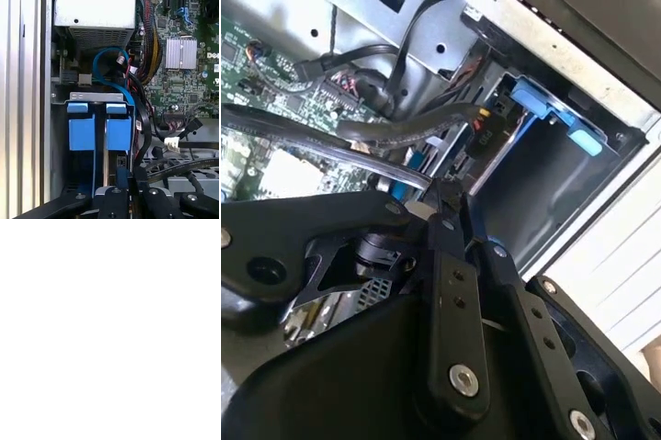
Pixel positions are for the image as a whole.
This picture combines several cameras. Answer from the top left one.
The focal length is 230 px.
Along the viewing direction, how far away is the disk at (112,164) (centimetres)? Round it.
19 centimetres
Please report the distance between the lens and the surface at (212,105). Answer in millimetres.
326 millimetres
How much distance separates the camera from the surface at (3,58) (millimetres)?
332 millimetres
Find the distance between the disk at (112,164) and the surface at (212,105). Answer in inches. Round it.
8 inches
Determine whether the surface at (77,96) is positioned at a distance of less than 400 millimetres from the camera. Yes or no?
yes
